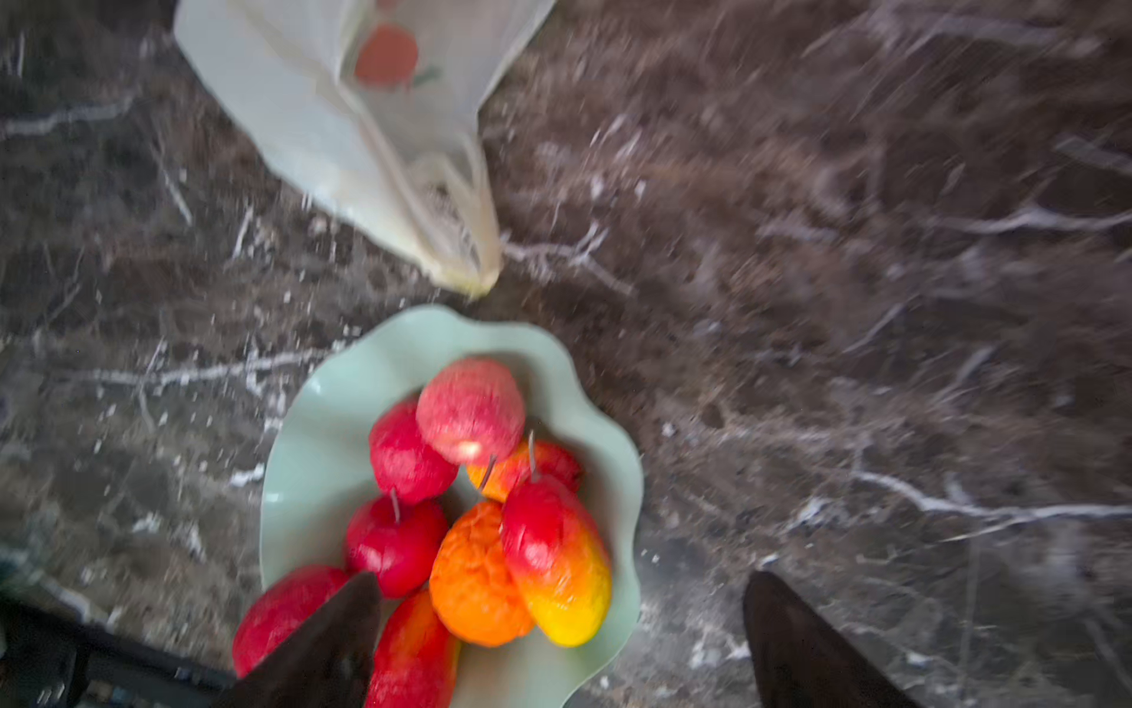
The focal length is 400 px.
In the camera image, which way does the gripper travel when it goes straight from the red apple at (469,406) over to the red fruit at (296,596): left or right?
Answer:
Left
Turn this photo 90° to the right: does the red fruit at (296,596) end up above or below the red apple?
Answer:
Above
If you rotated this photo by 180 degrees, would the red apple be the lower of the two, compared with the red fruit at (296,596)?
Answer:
Yes
